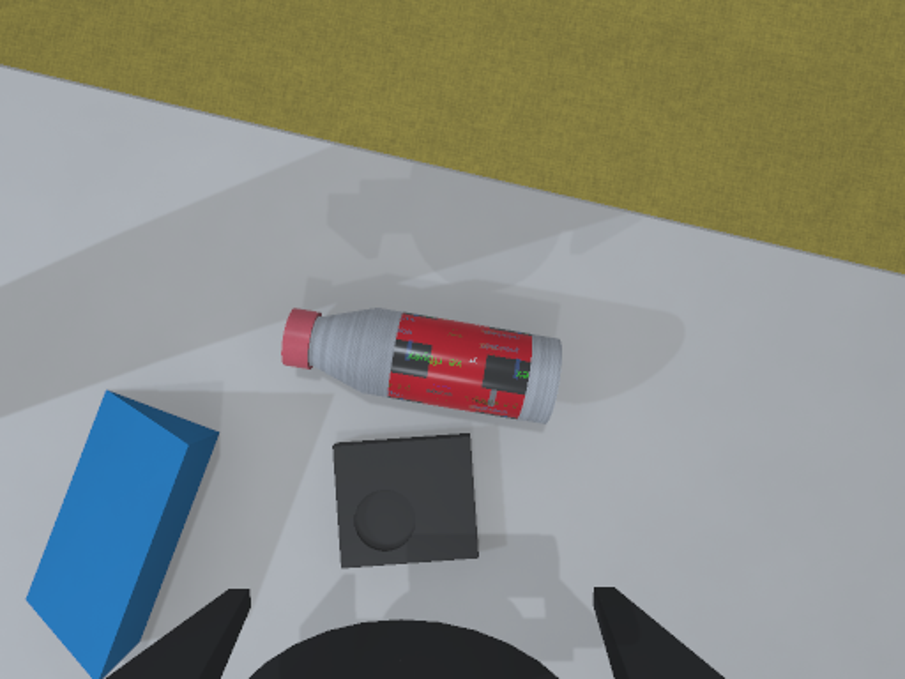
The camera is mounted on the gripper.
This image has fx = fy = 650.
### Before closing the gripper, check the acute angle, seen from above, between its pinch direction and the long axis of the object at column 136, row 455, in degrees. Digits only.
69

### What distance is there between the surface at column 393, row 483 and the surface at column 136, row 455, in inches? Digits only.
5.2

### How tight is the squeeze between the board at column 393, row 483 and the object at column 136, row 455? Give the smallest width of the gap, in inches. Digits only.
2.5

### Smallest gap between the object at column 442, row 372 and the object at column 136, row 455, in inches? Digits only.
2.2

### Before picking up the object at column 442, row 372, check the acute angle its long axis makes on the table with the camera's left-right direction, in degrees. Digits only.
10

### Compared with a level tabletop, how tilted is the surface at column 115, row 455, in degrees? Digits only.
33

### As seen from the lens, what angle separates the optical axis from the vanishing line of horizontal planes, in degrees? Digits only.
89

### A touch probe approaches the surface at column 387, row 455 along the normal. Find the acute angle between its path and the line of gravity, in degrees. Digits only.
0

